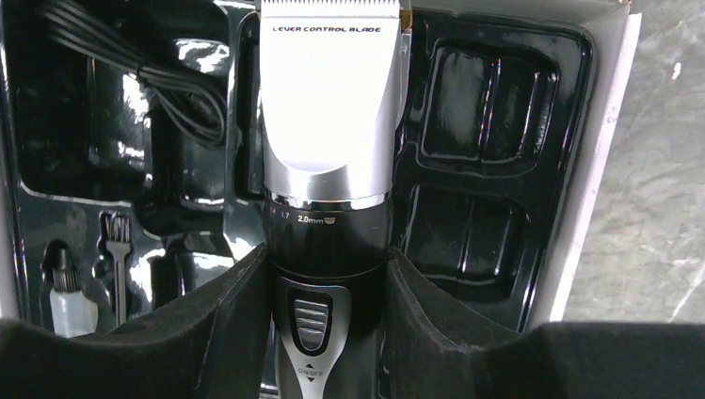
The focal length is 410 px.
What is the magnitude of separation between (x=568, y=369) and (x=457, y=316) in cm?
4.9

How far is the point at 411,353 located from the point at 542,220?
11.3 centimetres

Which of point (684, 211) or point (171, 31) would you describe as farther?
point (684, 211)

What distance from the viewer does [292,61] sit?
0.111m

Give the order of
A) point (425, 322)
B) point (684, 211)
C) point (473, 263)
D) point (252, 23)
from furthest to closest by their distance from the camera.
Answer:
point (684, 211)
point (473, 263)
point (252, 23)
point (425, 322)

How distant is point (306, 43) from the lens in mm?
111

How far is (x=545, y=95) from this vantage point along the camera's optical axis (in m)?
0.165

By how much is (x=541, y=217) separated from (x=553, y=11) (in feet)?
0.267

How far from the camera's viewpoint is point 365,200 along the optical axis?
12.1 centimetres

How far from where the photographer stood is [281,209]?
0.398 ft

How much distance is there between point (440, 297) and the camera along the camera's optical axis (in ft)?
0.309

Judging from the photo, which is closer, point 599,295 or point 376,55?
point 376,55

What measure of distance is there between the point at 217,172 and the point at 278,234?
0.327 ft

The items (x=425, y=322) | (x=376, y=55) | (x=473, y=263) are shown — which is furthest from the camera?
(x=473, y=263)

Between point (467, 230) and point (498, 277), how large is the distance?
2.7 centimetres

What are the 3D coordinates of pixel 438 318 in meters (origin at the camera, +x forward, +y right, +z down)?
(0.081, 0.017, 0.023)

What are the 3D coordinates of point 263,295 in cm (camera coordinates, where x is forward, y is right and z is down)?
(12.5, -2.8, 3.0)

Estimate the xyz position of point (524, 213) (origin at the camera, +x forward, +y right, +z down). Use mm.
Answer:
(176, 74, 6)

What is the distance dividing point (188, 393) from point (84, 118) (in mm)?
202

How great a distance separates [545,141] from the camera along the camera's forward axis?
0.552ft

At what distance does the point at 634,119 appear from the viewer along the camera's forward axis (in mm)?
216

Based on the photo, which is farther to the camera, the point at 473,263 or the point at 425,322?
the point at 473,263

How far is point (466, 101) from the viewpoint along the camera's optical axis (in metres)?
0.172
